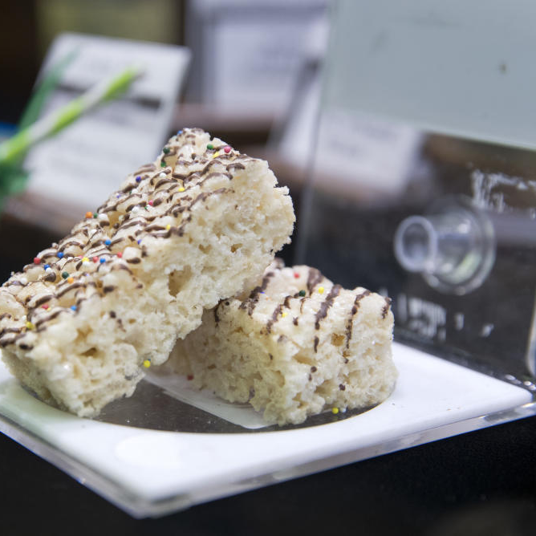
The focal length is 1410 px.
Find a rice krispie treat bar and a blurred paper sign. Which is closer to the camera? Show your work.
Rice krispie treat bar: pixel (139, 274), depth ~ 41.5 cm
Blurred paper sign: pixel (100, 130), depth ~ 61.9 cm
Depths: 41.5 < 61.9
Answer: rice krispie treat bar
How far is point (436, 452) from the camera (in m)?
0.413
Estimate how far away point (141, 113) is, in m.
0.601
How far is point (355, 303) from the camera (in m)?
0.430
